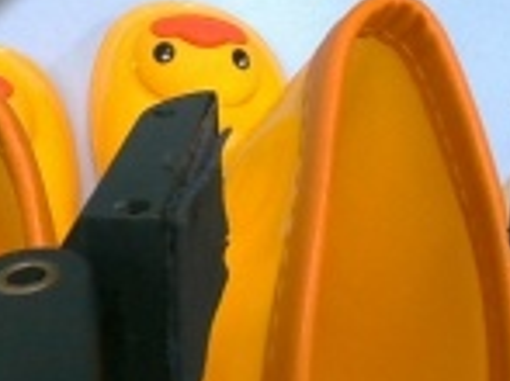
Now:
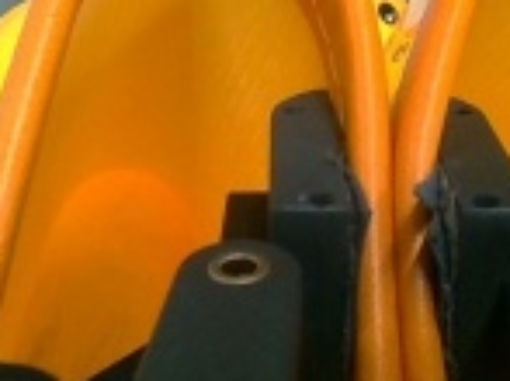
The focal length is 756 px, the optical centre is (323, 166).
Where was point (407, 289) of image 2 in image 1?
moved
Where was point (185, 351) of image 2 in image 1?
on the gripper
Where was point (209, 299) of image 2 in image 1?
on the gripper
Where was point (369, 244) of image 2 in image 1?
moved
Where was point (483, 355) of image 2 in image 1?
on the gripper
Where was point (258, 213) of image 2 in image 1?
on the gripper
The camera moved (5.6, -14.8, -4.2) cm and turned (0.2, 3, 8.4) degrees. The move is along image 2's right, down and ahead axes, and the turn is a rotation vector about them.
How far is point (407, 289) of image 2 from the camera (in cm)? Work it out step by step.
Same point in image 1: it moved, so can't triangulate
Depth by eye: about 9.1 cm
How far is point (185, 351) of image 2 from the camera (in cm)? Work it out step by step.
Same point in image 1: it moves with the camera, so can't triangulate
Depth by eye: about 6.5 cm
